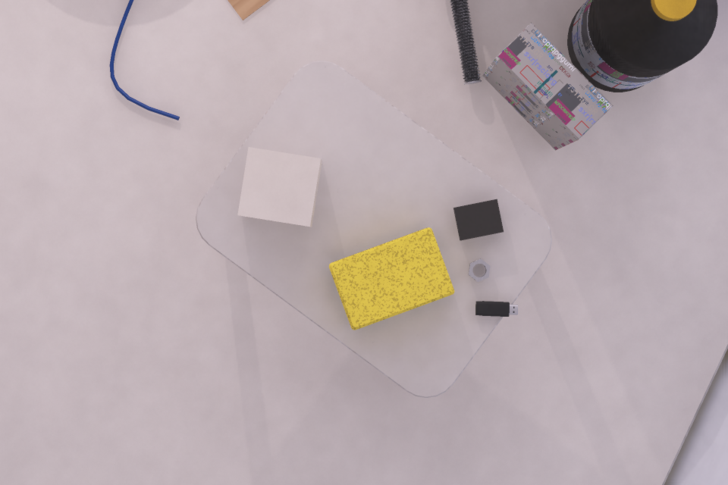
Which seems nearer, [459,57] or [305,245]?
[305,245]

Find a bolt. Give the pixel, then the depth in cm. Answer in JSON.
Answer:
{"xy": [465, 41], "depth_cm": 167.1}

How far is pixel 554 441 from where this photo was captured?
1.693 meters

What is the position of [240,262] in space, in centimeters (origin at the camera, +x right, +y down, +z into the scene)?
(-9.9, 1.6, 157.0)

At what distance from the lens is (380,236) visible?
1.570m

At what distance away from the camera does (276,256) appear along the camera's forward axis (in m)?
1.570

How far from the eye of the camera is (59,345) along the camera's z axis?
1693 mm

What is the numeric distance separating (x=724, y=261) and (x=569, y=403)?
0.181 m

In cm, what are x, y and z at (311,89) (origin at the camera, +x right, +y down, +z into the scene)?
(-4.2, -12.3, 157.0)

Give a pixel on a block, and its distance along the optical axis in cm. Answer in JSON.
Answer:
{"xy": [280, 186], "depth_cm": 151.8}

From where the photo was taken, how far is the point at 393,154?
157.0 centimetres

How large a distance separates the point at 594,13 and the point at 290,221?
283 millimetres

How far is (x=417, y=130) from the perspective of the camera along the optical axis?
157.0 cm

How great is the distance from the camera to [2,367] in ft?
5.553

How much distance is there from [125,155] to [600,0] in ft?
1.503

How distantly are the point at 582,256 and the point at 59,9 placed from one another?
19.65 inches

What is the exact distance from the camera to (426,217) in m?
1.570

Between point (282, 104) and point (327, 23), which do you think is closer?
point (282, 104)
